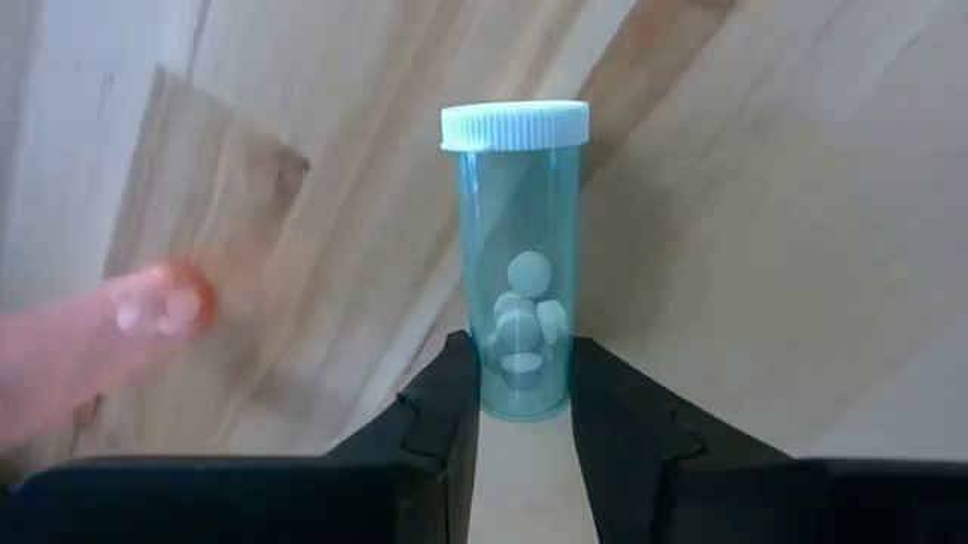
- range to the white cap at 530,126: 8 cm
